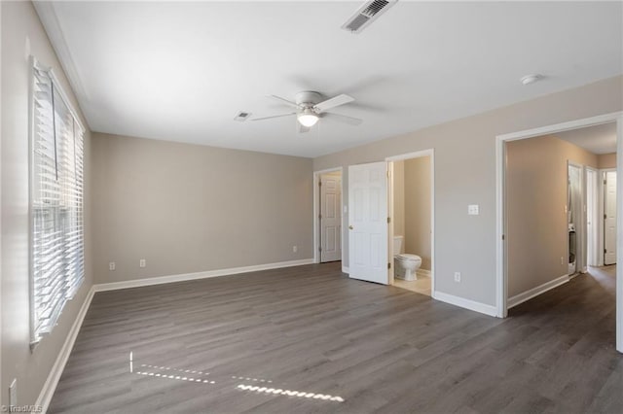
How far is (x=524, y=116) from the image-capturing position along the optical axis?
3156 millimetres

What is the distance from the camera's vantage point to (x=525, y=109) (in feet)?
10.3

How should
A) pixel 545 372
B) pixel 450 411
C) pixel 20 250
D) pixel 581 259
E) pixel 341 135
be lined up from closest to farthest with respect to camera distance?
pixel 20 250, pixel 450 411, pixel 545 372, pixel 341 135, pixel 581 259

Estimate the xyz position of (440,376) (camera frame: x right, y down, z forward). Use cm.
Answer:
(98, 130, 217)

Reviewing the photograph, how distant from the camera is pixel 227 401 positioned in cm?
190

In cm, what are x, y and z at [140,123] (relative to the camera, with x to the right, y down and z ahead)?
(-242, -118, 403)

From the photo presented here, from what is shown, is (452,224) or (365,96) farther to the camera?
(452,224)

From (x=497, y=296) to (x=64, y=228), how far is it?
4.54m

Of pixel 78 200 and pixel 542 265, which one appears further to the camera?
pixel 542 265

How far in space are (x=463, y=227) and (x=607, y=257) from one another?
16.4 ft

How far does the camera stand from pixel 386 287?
4.68 metres

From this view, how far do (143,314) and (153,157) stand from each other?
2.66m

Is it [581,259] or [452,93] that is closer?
[452,93]

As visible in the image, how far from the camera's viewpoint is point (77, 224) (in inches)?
121

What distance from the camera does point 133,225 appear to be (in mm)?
4746

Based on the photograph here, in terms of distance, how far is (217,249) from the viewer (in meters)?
5.49

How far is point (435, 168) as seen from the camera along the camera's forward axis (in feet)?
13.3

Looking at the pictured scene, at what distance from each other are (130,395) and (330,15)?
113 inches

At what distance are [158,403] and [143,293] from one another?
2.91 meters

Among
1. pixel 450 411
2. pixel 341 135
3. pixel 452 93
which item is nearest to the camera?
pixel 450 411

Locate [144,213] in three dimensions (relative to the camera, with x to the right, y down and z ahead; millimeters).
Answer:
(-2834, 107, 4832)

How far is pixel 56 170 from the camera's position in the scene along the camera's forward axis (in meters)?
2.18

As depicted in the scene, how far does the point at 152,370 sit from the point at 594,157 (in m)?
8.28
